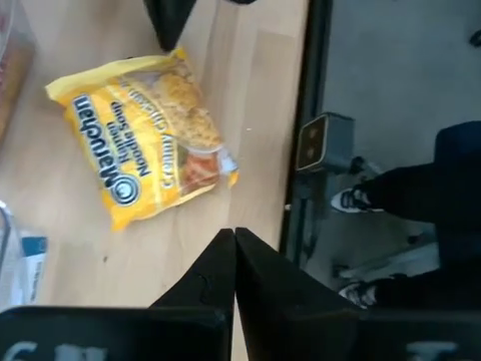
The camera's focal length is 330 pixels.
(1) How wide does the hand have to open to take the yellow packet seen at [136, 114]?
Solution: 10 cm
